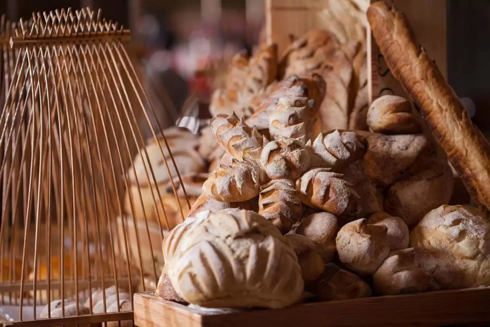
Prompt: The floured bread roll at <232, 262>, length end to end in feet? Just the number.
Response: 0.7

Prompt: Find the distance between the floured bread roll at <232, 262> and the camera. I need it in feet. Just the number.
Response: 4.1

